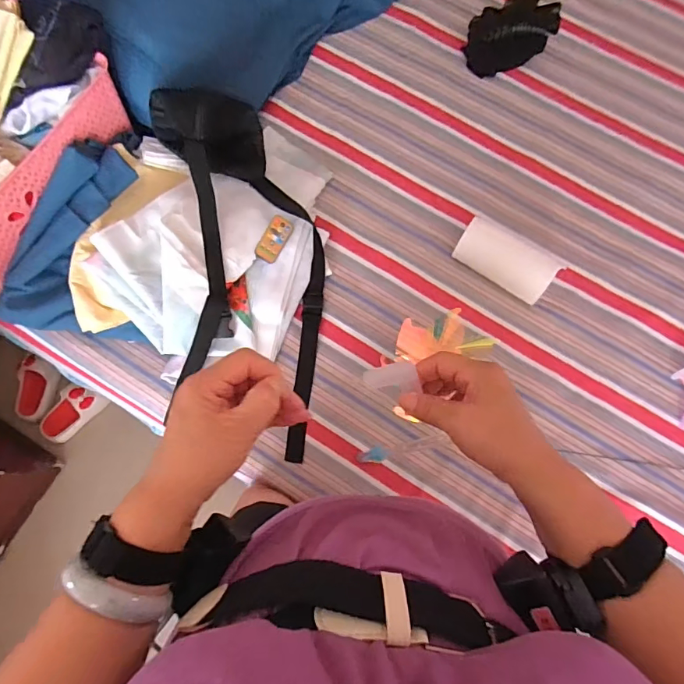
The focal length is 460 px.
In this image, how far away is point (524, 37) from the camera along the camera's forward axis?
94.9 cm

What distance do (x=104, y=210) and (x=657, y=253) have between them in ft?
3.284

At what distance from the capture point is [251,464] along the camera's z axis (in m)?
0.767

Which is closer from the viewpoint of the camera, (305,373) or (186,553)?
(186,553)

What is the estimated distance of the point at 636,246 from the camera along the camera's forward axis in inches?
35.64

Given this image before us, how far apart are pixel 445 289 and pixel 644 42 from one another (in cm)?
77.5

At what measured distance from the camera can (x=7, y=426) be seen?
48.85 inches

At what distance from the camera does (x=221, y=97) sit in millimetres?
808

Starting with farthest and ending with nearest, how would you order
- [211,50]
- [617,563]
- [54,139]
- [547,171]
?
1. [547,171]
2. [211,50]
3. [54,139]
4. [617,563]

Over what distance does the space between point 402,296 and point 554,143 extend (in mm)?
448

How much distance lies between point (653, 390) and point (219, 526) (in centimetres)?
80.4

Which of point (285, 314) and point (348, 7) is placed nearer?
point (285, 314)

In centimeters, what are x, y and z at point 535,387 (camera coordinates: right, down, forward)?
(33.0, 8.0, 79.4)

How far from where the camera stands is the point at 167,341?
75.6cm

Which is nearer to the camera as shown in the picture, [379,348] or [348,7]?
[379,348]

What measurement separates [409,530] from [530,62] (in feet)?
3.351

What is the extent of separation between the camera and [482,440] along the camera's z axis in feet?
1.038

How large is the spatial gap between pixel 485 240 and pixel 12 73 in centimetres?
77.4

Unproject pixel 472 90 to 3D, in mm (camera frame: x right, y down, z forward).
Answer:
(263, -507, 988)

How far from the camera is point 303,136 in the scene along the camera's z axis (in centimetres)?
93.1

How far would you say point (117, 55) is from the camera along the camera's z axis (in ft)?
2.584

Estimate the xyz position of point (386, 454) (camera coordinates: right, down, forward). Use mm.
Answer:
(73, 189, 754)

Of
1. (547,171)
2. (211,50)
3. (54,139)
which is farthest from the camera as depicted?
(547,171)
